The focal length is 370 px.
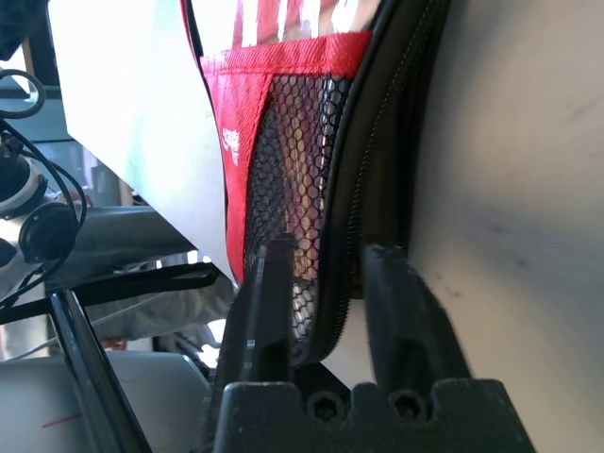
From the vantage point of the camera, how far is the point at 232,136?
0.550 ft

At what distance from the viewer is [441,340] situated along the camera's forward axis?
3.23 inches

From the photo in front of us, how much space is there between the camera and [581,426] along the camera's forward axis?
0.123 meters

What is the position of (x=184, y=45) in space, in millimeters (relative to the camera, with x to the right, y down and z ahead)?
(-93, -150, 305)

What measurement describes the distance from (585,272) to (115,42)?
0.510m

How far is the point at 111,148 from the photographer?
53.3cm

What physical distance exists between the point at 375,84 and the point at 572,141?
63mm

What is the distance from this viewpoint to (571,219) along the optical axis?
0.116 meters

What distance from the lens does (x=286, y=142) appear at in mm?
139

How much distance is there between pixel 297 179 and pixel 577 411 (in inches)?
4.86

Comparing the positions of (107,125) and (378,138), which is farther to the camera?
(107,125)

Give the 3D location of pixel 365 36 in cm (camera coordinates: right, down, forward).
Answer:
(2.1, -5.7, 11.1)

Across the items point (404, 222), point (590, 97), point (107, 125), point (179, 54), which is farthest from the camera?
point (107, 125)

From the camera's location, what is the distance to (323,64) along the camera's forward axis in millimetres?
118

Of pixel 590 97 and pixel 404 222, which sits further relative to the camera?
pixel 404 222

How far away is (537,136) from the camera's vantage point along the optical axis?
12.0 centimetres

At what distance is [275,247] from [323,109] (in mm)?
48

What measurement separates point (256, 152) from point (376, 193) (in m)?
0.053

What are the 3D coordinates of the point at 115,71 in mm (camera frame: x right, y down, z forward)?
(-228, -195, 462)

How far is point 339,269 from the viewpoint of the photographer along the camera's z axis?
0.132m

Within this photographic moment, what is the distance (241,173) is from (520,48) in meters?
0.113

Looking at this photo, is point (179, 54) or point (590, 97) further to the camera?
point (179, 54)

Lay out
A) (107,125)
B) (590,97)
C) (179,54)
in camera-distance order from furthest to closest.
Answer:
(107,125), (179,54), (590,97)
